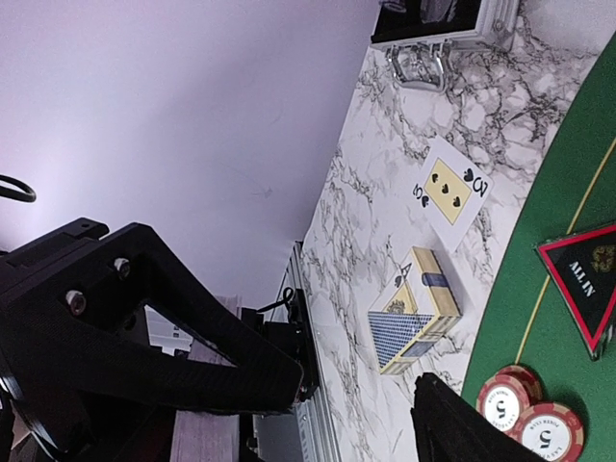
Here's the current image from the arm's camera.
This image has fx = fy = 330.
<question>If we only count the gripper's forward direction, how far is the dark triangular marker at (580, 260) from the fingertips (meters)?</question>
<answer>0.034 meters</answer>
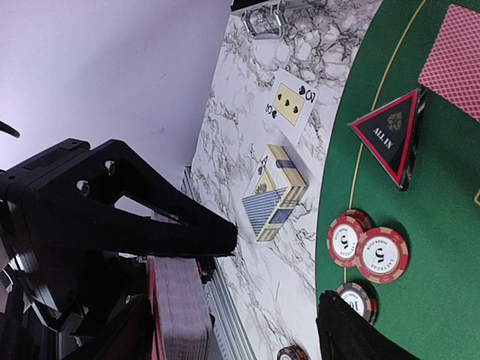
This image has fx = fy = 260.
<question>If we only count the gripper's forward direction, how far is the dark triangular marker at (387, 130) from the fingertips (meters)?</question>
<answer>0.086 meters</answer>
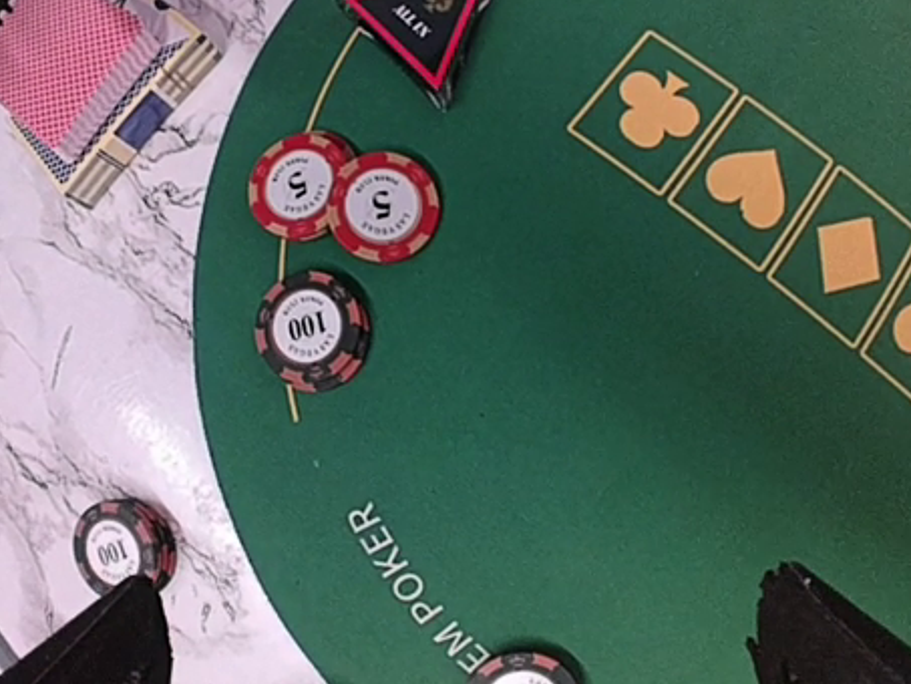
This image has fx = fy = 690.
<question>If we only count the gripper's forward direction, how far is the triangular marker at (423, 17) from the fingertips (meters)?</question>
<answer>0.213 meters</answer>
